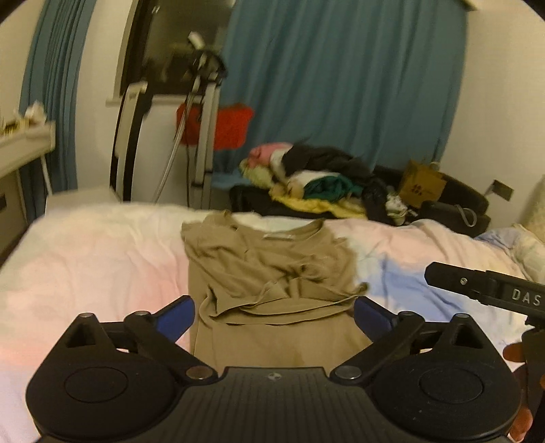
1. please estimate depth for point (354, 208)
4.0ft
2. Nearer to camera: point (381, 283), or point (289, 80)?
point (381, 283)
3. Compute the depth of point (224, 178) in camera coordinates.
4.1ft
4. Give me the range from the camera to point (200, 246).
1.2ft
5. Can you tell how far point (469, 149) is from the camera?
4.6ft
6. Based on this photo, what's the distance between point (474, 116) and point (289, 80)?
4.7ft
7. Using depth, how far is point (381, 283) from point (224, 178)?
3.3ft
